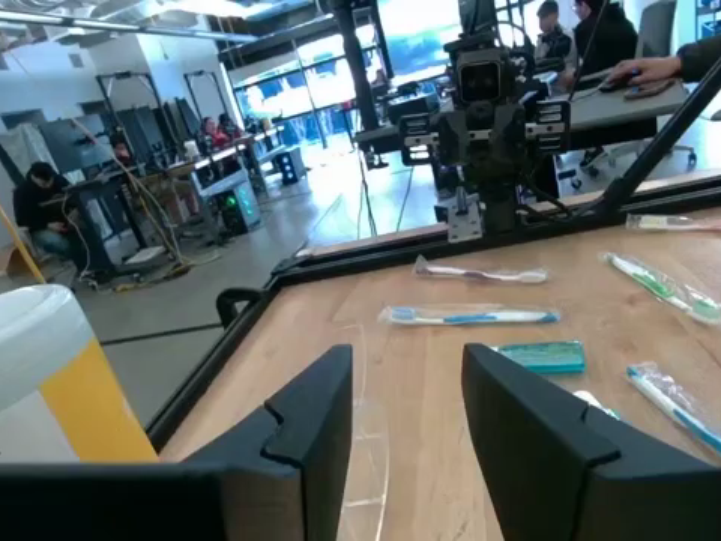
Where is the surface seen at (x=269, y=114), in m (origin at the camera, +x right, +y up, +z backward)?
(-1.039, 1.772, -5.558)

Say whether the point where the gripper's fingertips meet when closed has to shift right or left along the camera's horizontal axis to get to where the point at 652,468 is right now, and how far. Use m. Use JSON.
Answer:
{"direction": "right", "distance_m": 0.024}

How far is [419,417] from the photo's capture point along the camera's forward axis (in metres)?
0.41

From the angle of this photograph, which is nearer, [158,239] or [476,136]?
[476,136]

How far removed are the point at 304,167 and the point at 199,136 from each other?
1220 millimetres

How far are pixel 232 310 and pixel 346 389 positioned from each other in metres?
0.68

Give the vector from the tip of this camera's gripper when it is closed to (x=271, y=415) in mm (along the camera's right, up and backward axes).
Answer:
(-23, -1, 38)

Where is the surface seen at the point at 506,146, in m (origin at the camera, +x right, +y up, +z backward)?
(0.156, 0.132, -0.520)

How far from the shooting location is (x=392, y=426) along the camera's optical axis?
406mm

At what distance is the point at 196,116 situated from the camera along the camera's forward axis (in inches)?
205.30

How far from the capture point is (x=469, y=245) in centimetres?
72.1

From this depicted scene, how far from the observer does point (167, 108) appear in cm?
490.9

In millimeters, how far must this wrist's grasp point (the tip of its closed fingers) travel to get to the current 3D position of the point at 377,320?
487

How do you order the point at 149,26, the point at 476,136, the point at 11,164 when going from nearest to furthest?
1. the point at 476,136
2. the point at 11,164
3. the point at 149,26

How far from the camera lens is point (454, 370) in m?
0.46

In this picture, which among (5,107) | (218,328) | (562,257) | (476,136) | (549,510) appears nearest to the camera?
(549,510)

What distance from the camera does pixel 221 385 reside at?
548mm

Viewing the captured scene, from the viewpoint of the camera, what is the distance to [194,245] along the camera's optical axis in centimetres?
505.4

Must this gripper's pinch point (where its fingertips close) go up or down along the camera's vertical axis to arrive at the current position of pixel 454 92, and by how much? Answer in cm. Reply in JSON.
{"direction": "up", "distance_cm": 22.5}

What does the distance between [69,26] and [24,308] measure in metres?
5.80

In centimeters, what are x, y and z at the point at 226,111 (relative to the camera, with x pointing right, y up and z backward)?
(-152.4, 179.2, -550.9)

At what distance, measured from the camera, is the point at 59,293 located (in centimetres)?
24.4

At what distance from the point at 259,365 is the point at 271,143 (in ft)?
17.72

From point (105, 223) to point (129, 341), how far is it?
6.498 ft

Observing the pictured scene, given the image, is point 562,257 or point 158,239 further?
point 158,239

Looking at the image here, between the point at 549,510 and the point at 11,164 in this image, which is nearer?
the point at 549,510

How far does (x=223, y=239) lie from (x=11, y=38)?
2.79m
